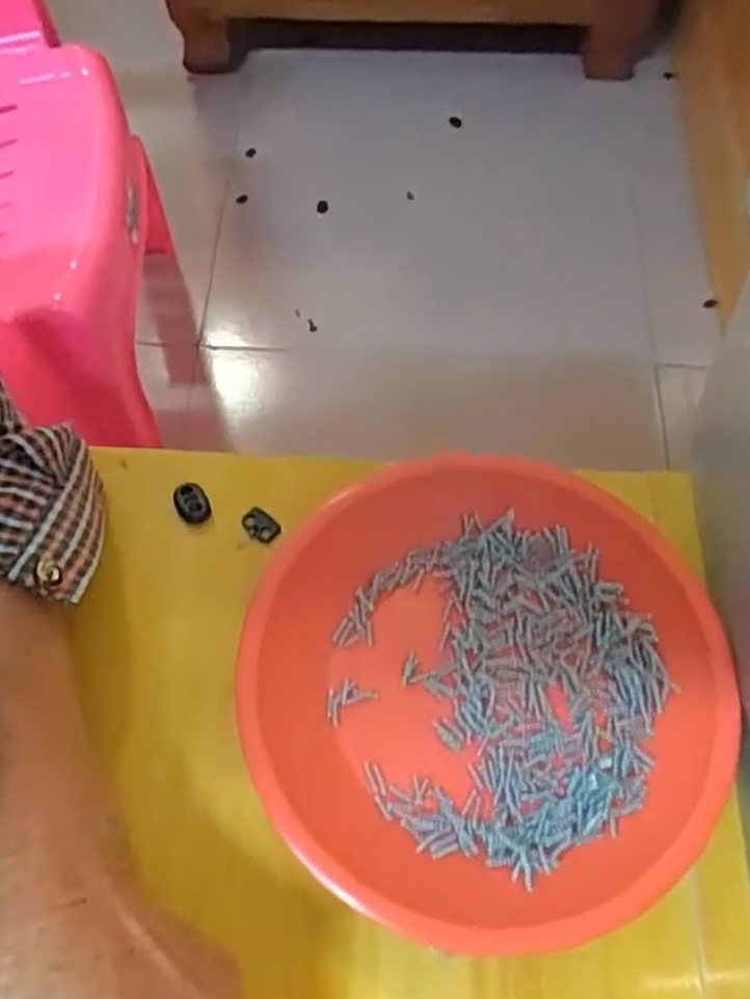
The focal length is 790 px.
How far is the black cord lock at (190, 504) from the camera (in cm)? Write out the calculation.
Opposite edges: (181, 484), (203, 525)
Real size ≈ 2.2 cm
Size in pixels = √((203 − 181)² + (525 − 484)²) = 47 px
Depth = focal length × real size / size in pixels = 790 × 2.2 / 47 = 37.0 cm
